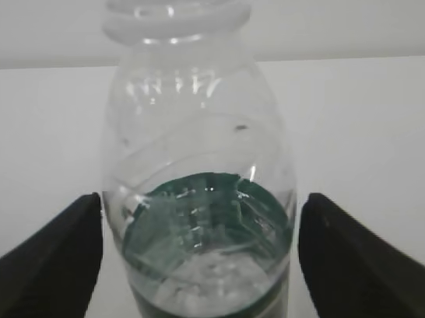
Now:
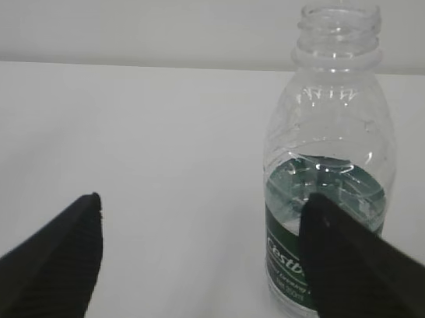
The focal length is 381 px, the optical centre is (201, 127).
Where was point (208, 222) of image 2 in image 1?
hidden
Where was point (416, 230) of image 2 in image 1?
hidden
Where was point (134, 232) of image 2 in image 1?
out of view
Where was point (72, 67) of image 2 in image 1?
out of view
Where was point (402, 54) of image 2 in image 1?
[320, 36]
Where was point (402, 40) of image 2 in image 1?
[318, 19]
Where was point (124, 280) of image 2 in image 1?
out of view
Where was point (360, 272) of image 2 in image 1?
on the gripper
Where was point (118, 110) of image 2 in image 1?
out of view
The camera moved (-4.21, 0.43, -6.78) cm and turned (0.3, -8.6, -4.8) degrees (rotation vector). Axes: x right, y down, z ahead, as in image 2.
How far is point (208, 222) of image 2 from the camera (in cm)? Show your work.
Same point in image 1: hidden, so can't triangulate
Depth by eye ≈ 28.6 cm
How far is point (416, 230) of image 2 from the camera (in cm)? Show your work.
Same point in image 1: hidden, so can't triangulate
Depth by eye ≈ 26.0 cm
